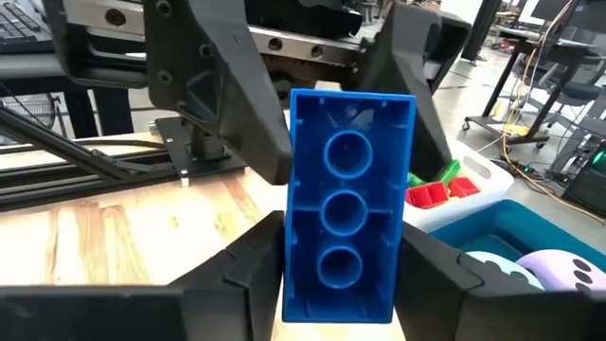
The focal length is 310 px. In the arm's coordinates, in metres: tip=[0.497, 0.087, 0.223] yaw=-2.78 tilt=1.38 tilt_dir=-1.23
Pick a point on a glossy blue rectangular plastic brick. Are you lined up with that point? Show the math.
Glossy blue rectangular plastic brick: pixel (346, 242)
Spot straight below the gripper: (333, 223)
Gap right in the image ≈ 0.001 m
Gap up in the image ≈ -0.017 m
Image right, in the arm's axes = (cos(yaw), sin(yaw)) = (cos(-2.78), sin(-2.78)) = (-0.935, -0.354)
Image up, in the arm's axes = (-sin(yaw), cos(yaw)) = (0.354, -0.935)
Move = gap right × image right + gap up × image up = 0.001 × (-0.935, -0.354) + (-0.017) × (0.354, -0.935) = (-0.007, 0.016) m
Goal = tip + move = (0.497, 0.087) + (-0.007, 0.016) = (0.490, 0.103) m
Distance to move = √((-0.007)² + 0.016²) = 0.017 m
Lined up (within 0.02 m)? 0.017 < 0.02, so yes
